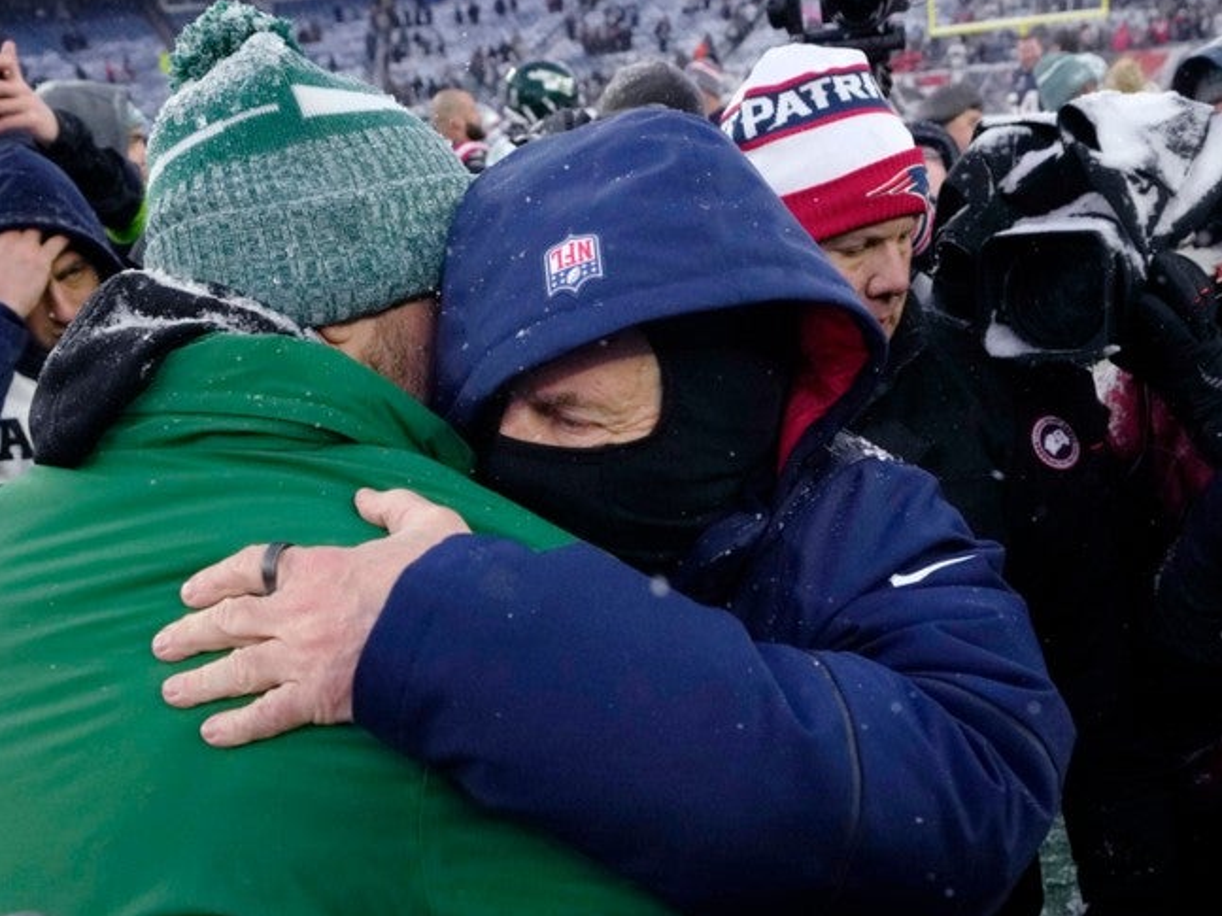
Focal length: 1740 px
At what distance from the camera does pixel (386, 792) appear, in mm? 1211 mm.
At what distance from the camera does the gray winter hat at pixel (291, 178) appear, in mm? 1487 mm.
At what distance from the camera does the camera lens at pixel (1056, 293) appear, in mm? 2135 mm.
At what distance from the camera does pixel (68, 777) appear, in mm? 1228 mm.
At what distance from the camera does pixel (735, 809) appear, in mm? 1194 mm.
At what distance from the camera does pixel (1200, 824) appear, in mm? 2208 mm.
